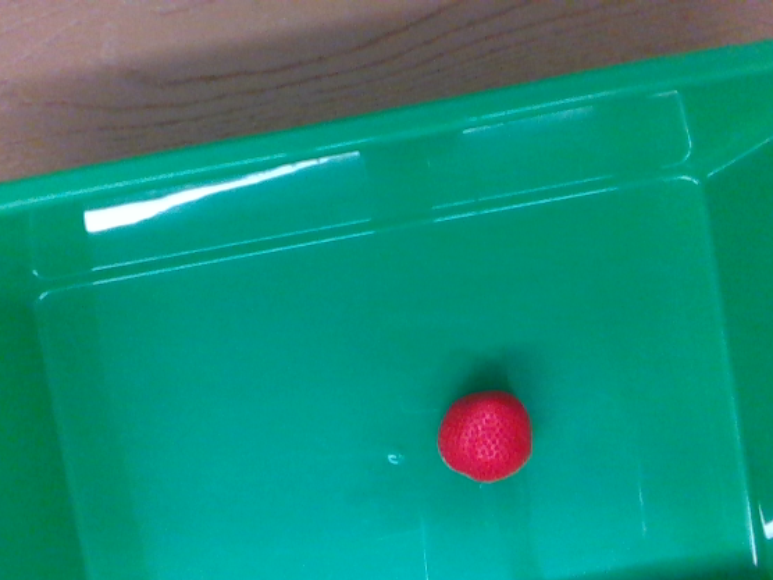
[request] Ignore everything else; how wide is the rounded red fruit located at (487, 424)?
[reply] I'd say 5.0 centimetres.
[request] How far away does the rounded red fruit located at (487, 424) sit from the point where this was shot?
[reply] Its depth is about 44.4 centimetres.
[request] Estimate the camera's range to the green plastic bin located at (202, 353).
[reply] I'd say 49.4 centimetres.
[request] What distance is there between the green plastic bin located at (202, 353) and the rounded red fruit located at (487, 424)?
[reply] Around 17.1 centimetres.
